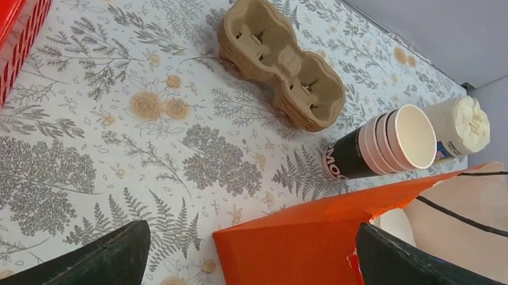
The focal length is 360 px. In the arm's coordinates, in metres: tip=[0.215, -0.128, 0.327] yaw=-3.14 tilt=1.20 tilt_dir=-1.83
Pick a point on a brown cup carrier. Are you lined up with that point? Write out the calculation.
Brown cup carrier: at (313, 112)
Spot straight below the gripper: (104, 260)
Error right in the image ≈ 0.272 m
Error up in the image ≈ 0.234 m
Image right, in the arm's axes = (cos(yaw), sin(yaw)) = (cos(-3.14), sin(-3.14)) = (-1.000, -0.002)
Image up, in the arm's axes = (-sin(yaw), cos(yaw)) = (0.002, -1.000)
Move = error right × image right + error up × image up = 0.272 × (-1.000, -0.002) + 0.234 × (0.002, -1.000) = (-0.272, -0.235) m
New position = tip + move = (0.215, -0.128) + (-0.272, -0.235) = (-0.057, -0.363) m
Distance to move = √((-0.272)² + (-0.235)²) = 0.359 m
Lined up (within 0.02 m)? 0.359 ≥ 0.02, so no
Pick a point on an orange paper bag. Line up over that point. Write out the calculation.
Orange paper bag: at (293, 277)
Spot straight below the gripper: (104, 260)
Error right in the image ≈ 0.139 m
Error up in the image ≈ -0.016 m
Image right, in the arm's axes = (cos(yaw), sin(yaw)) = (cos(-3.14), sin(-3.14)) = (-1.000, -0.002)
Image up, in the arm's axes = (-sin(yaw), cos(yaw)) = (0.002, -1.000)
Move = error right × image right + error up × image up = 0.139 × (-1.000, -0.002) + (-0.016) × (0.002, -1.000) = (-0.139, 0.016) m
New position = tip + move = (0.215, -0.128) + (-0.139, 0.016) = (0.076, -0.112) m
Distance to move = √((-0.139)² + 0.016²) = 0.140 m
Lined up to begin with (within 0.02 m)? 0.140 ≥ 0.02, so no
